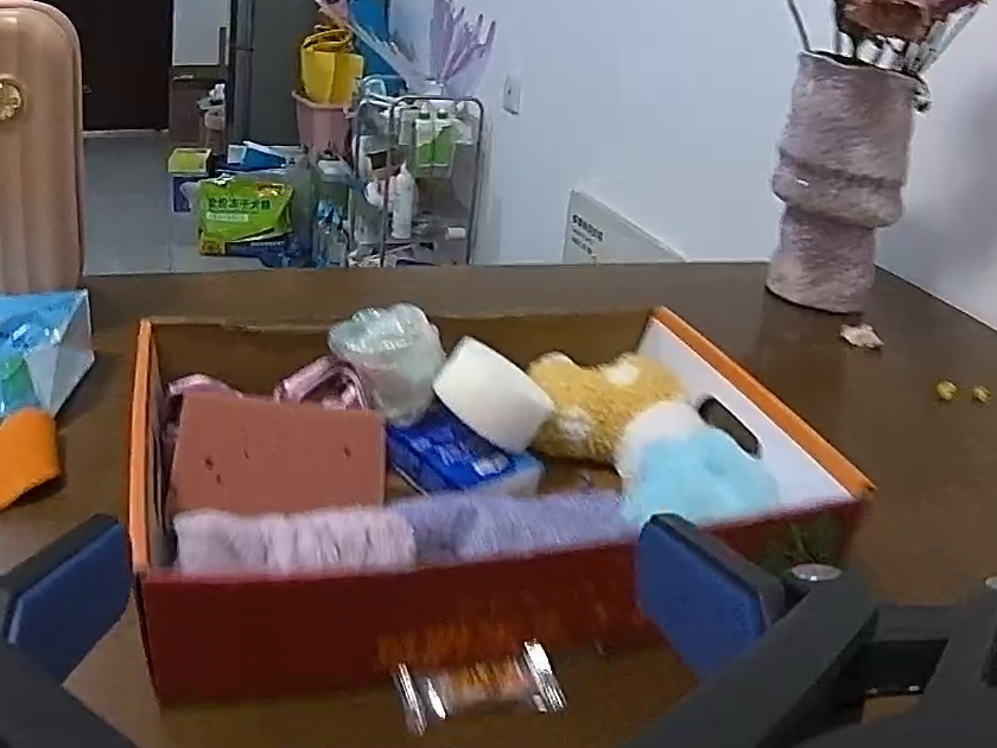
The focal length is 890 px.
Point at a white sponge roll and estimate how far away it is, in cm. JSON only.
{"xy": [494, 393], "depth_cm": 45.6}
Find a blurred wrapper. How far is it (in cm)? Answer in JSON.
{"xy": [476, 684], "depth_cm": 33.4}
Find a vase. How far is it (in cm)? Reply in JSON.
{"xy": [840, 182], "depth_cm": 73.6}
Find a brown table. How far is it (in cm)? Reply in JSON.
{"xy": [986, 372], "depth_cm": 67.5}
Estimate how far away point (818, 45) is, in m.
1.072
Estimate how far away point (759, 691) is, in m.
0.071
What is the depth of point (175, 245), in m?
3.135
